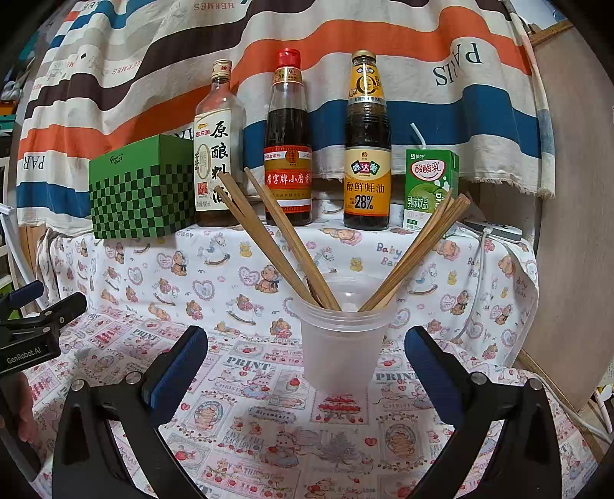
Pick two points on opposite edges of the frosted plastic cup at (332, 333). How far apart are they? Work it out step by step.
Physical size: about 7.5 cm
Edge pixels: (301, 333), (385, 333)
Apparent size = 385 - 301 = 84 px
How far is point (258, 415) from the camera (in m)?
0.180
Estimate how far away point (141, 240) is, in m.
0.287
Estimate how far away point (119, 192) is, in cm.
24.4
